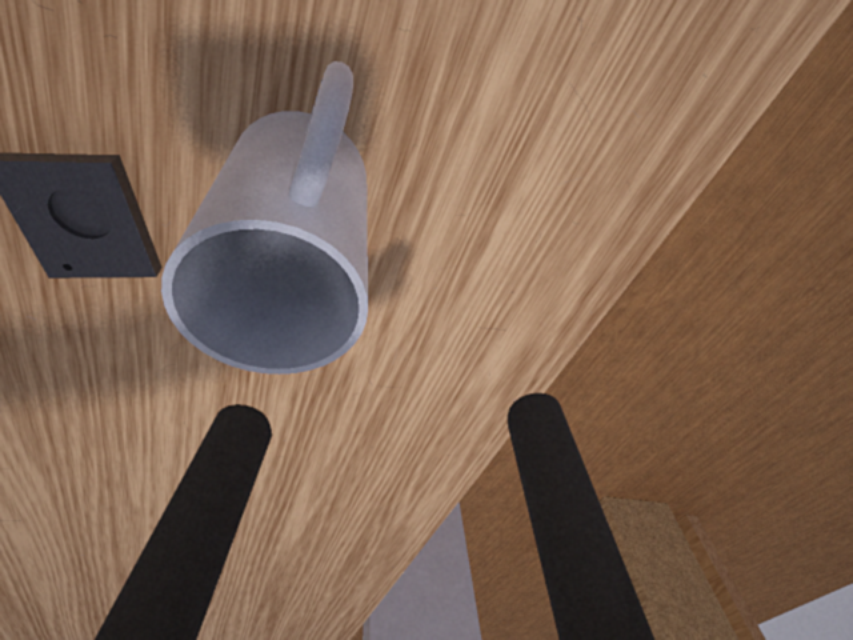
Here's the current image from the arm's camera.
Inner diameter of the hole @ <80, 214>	27 mm
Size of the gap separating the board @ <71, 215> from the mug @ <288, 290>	49 mm
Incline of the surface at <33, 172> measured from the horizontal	0 degrees
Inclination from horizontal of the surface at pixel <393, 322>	0 degrees
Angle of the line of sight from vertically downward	41 degrees
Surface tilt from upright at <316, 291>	0 degrees
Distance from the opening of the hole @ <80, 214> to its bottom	4 mm
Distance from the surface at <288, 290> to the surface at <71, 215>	119 mm
